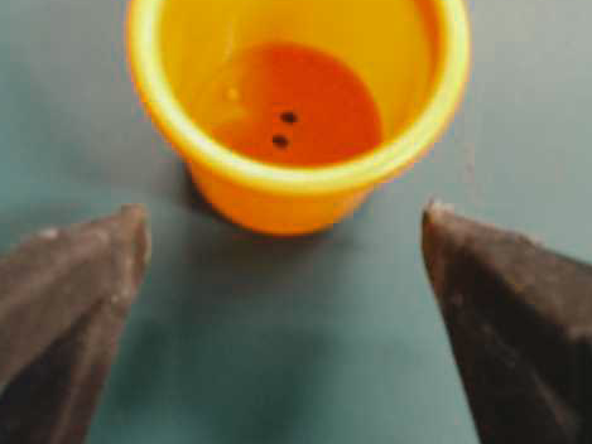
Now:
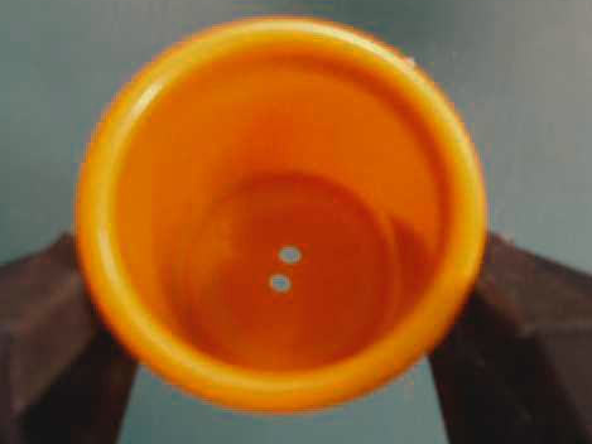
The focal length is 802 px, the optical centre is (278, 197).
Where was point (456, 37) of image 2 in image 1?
out of view
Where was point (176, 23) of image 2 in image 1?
out of view
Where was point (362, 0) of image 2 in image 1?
out of view
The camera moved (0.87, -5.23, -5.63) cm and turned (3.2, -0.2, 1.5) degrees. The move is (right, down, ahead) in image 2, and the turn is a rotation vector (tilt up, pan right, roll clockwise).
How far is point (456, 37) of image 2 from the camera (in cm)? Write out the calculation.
In image 1: out of view, so can't triangulate
Depth ≈ 29.9 cm
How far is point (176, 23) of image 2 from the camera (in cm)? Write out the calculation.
In image 1: out of view, so can't triangulate
Depth ≈ 29.9 cm
